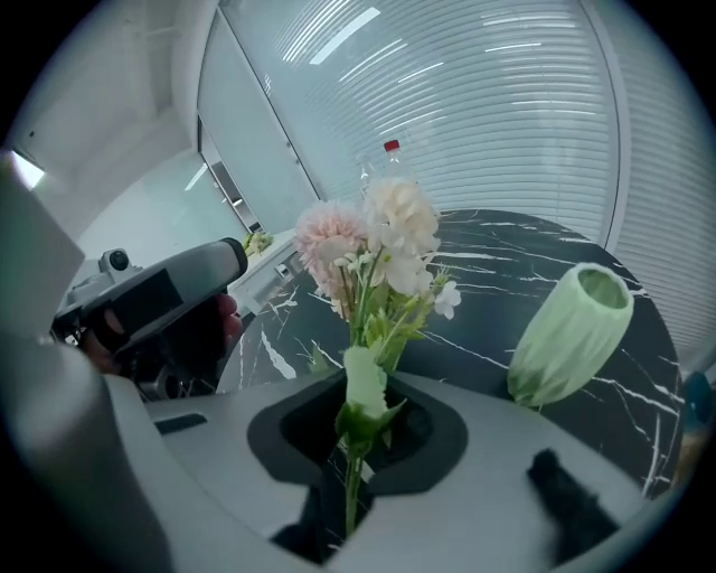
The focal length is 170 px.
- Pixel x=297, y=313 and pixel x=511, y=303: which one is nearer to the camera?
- Pixel x=511, y=303
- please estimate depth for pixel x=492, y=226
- 31.9 centimeters
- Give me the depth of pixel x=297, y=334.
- 30.6 centimeters
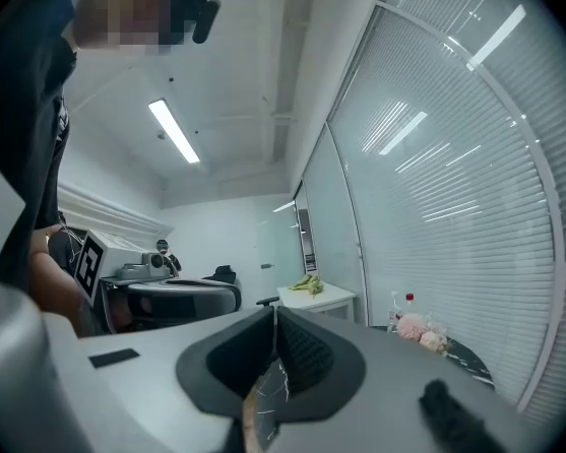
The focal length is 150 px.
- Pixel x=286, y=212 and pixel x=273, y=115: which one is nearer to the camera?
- Pixel x=273, y=115
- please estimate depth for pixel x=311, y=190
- 213.0 centimeters
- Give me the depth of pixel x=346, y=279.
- 138.7 centimeters
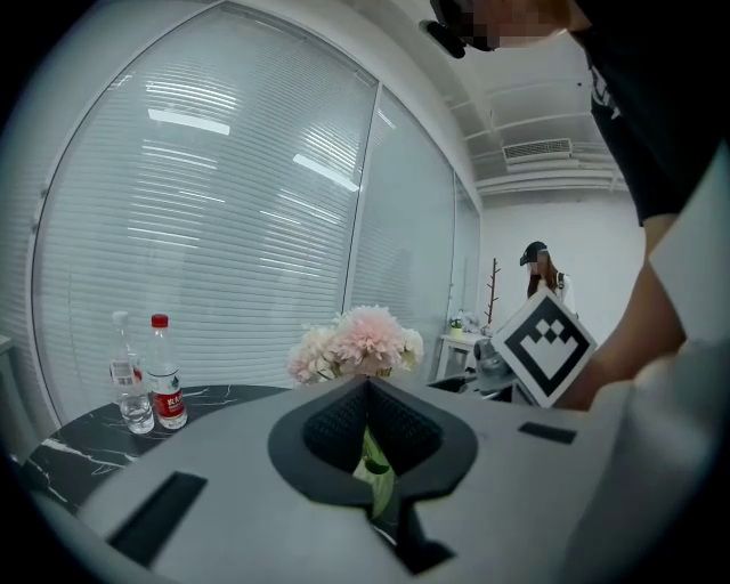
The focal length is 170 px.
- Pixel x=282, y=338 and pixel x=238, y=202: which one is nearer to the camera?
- Pixel x=238, y=202
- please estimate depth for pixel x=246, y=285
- 46.4 centimeters
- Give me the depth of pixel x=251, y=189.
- 43.6 centimeters
